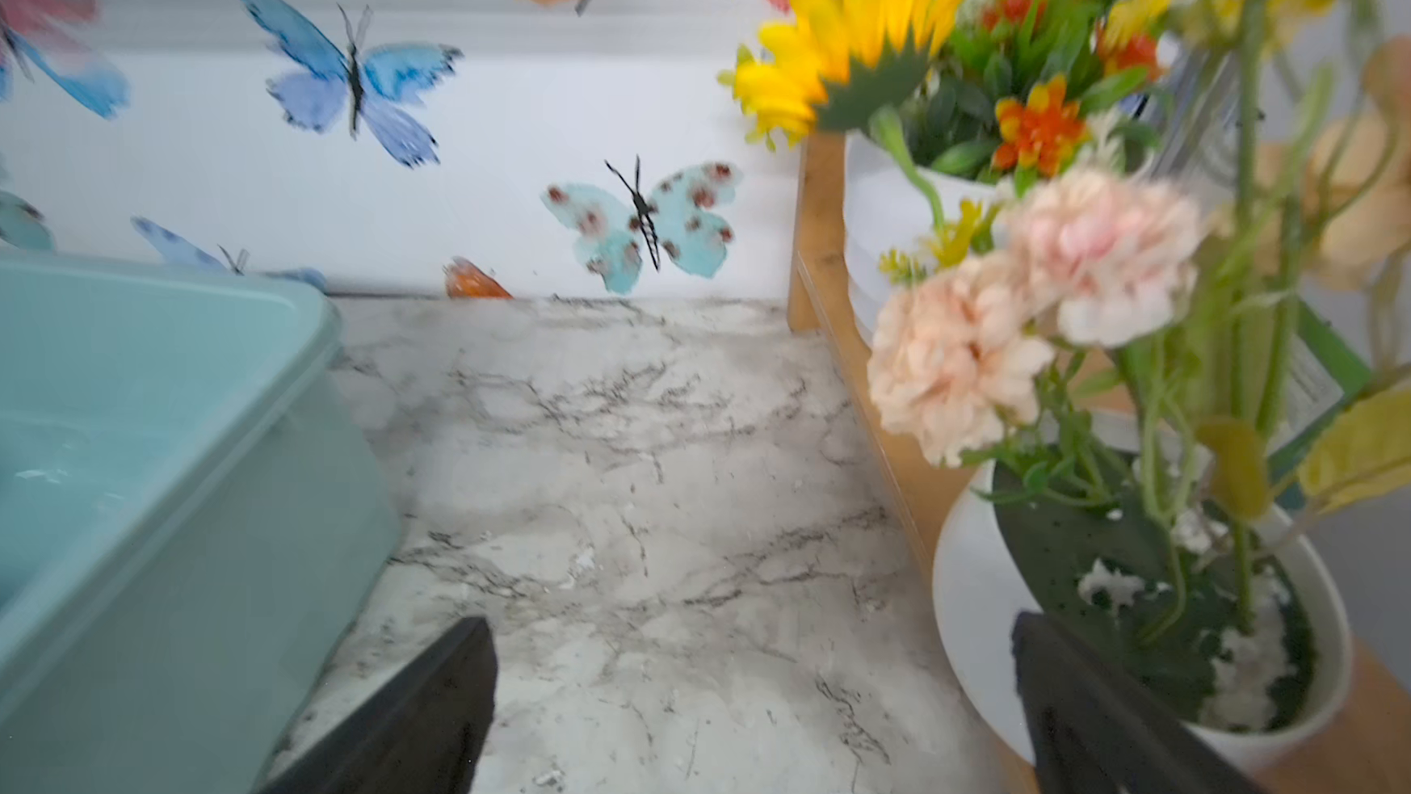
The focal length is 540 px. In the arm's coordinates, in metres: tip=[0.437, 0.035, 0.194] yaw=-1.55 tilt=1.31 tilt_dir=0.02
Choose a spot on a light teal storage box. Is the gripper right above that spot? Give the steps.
Light teal storage box: at (180, 523)
Spot straight below the gripper: below the picture
Offset right in the picture: about -0.171 m
Offset up in the picture: about 0.051 m
Picture right, in the arm's axes = (cos(yaw), sin(yaw)) = (cos(-1.55), sin(-1.55)) = (0.021, -1.000)
Picture up, in the arm's axes = (-sin(yaw), cos(yaw)) = (1.000, 0.021)
Move = offset right * picture right + offset up * picture up = -0.171 * (0.021, -1.000) + 0.051 * (1.000, 0.021) = (0.047, 0.172) m
Target = tip + move = (0.437, 0.035) + (0.047, 0.172) = (0.484, 0.207) m
Distance to move = sqrt(0.047^2 + 0.172^2) = 0.178 m
Lined up (within 0.02 m)? 0.178 >= 0.02, so no
